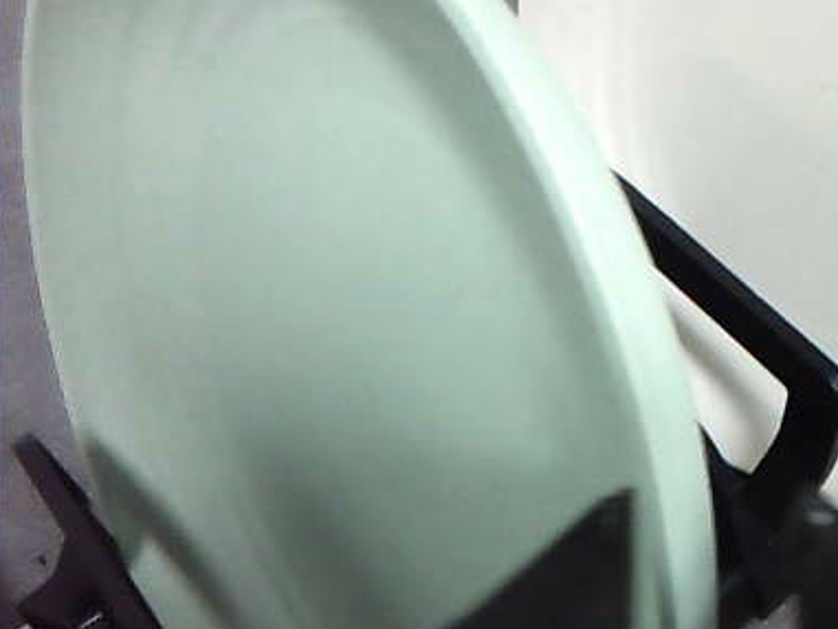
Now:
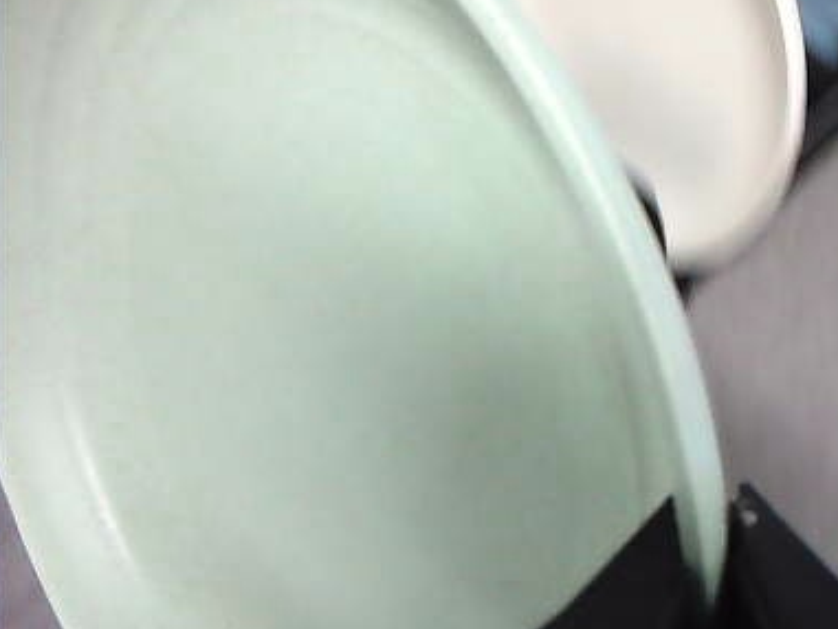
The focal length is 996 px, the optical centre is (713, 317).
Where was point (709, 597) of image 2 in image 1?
on the gripper
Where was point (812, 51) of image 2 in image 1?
out of view
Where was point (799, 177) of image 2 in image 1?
out of view
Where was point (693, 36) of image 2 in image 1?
out of view
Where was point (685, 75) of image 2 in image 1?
out of view
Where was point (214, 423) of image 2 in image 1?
out of view
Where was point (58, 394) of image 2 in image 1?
out of view
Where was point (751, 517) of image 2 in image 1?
on the gripper
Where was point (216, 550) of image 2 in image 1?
out of view
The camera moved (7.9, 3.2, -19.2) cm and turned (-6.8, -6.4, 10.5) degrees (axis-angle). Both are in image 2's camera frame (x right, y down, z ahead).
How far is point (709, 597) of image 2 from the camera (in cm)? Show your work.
In image 1: it moves with the camera, so can't triangulate
Depth by eye ≈ 11.3 cm
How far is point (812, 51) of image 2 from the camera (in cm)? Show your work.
In image 1: out of view, so can't triangulate
Depth by eye ≈ 50.3 cm
